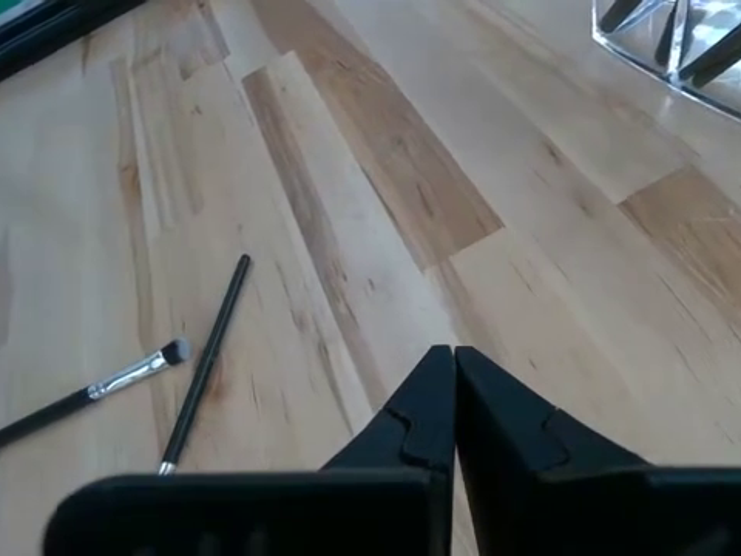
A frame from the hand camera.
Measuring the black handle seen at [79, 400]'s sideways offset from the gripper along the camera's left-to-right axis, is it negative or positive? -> negative
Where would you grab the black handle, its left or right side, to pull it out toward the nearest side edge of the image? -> left
